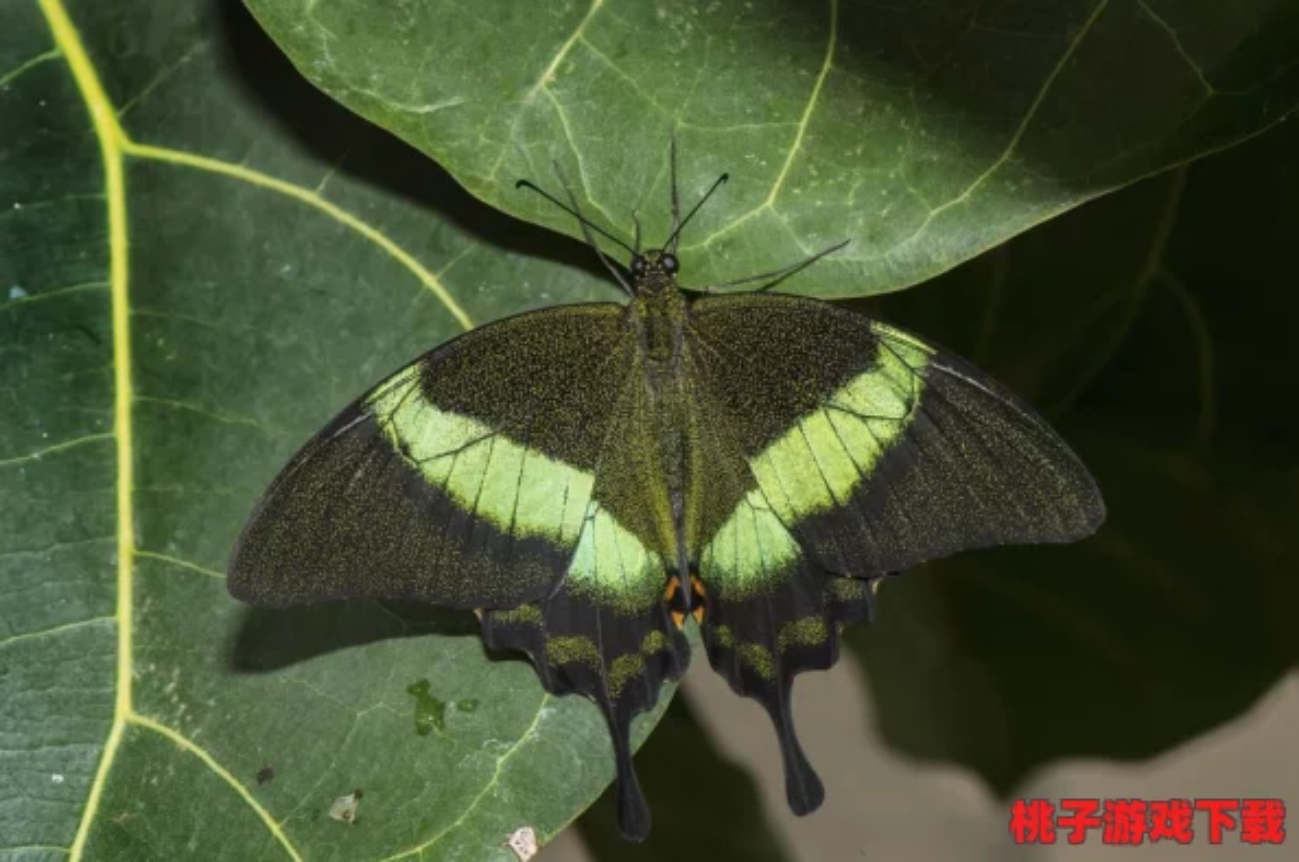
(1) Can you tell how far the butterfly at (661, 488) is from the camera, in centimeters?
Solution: about 23.2 centimeters
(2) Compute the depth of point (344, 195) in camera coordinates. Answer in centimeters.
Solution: about 22.3 centimeters
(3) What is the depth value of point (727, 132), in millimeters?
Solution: about 212 millimeters
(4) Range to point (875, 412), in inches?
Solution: about 8.9 inches
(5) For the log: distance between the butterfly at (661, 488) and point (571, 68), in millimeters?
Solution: about 45 millimeters
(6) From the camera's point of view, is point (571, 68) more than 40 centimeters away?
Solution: no
